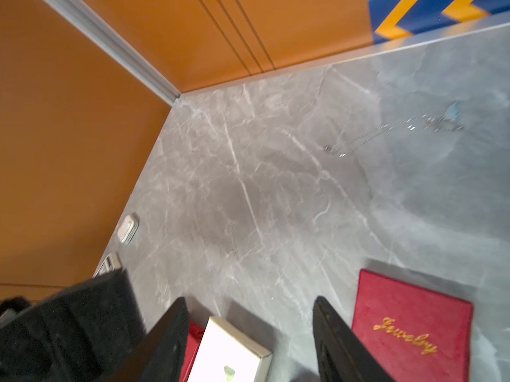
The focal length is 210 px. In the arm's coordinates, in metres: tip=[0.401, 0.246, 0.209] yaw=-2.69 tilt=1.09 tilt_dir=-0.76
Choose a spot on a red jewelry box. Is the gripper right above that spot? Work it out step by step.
Red jewelry box: pixel (410, 322)
Spot straight below the gripper: (350, 314)
Gap right in the picture ~ 0.054 m
Gap up in the picture ~ -0.006 m
Picture right, in the arm's axes = (cos(yaw), sin(yaw)) = (cos(-2.69), sin(-2.69)) = (-0.900, -0.436)
Picture up, in the arm's axes = (-sin(yaw), cos(yaw)) = (0.436, -0.900)
Move = gap right * picture right + gap up * picture up = 0.054 * (-0.900, -0.436) + (-0.006) * (0.436, -0.900) = (-0.051, -0.018) m
Goal = tip + move = (0.401, 0.246) + (-0.051, -0.018) = (0.350, 0.228) m
Distance to move = sqrt((-0.051)**2 + (-0.018)**2) = 0.054 m
Lined up (within 0.02 m)? 0.054 >= 0.02, so no
